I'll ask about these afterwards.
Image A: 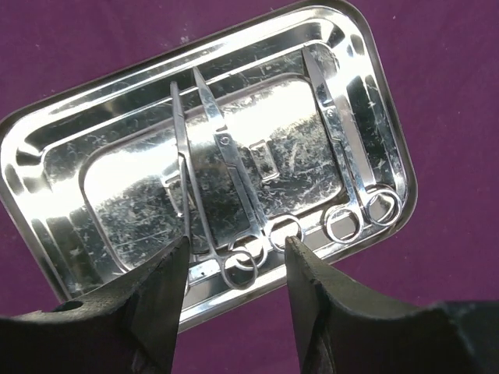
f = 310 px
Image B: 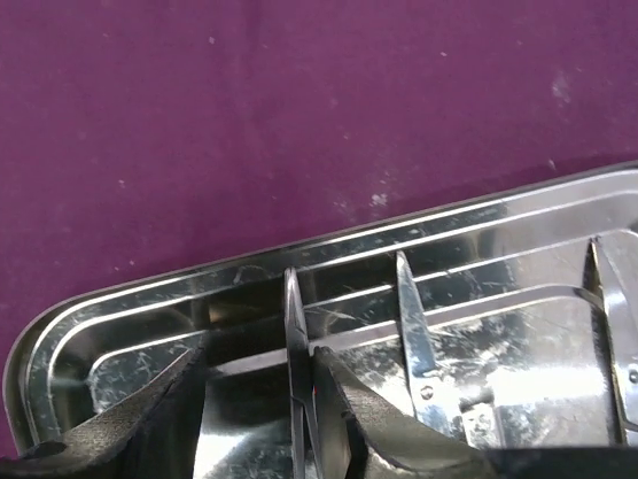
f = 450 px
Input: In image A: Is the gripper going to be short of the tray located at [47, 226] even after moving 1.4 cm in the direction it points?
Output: yep
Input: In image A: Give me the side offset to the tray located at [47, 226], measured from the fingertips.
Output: left: 12.2 cm
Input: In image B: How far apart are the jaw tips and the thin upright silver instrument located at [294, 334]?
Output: 1.3 cm
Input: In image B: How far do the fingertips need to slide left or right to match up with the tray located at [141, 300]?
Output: left: 4.0 cm
